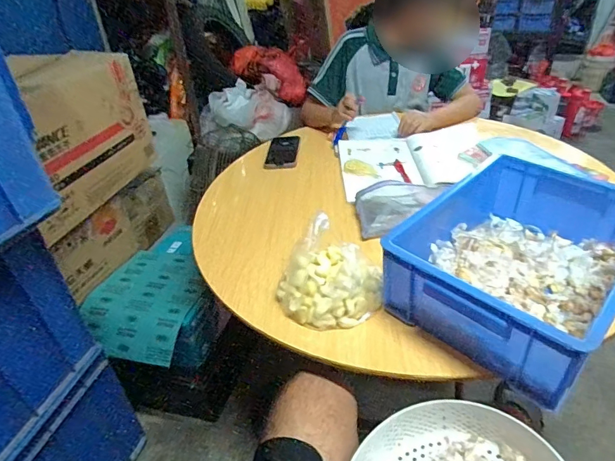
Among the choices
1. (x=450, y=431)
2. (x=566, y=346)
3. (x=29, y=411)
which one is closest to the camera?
(x=566, y=346)

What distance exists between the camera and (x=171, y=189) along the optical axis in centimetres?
144.0

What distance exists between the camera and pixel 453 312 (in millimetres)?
505

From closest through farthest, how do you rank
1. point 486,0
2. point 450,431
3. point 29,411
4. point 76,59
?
point 450,431, point 29,411, point 76,59, point 486,0

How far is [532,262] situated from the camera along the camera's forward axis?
60.7cm

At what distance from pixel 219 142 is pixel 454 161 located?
86.6cm

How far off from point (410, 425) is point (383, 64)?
1.014 meters

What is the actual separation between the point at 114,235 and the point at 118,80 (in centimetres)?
33.7

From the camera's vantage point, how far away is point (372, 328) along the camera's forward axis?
0.584 meters

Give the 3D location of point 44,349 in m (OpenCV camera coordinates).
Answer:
(-0.420, 0.192, 0.709)

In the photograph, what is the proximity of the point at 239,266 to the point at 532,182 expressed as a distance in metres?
0.526

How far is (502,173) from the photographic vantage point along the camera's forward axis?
0.691 m

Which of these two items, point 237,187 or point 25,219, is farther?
point 237,187

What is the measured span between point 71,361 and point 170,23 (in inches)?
54.86

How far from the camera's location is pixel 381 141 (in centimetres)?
106.3

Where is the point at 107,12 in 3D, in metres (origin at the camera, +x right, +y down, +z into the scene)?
(-0.713, -0.785, 1.571)

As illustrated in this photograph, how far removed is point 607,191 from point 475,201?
19.9 cm

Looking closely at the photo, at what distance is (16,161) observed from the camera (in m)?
0.563

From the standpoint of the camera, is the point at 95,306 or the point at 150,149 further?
the point at 150,149

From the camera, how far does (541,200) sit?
0.677 metres

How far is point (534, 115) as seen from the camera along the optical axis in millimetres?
2277

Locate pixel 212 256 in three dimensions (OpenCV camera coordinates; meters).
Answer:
(-0.167, 0.046, 0.759)

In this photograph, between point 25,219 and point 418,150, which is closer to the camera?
point 25,219
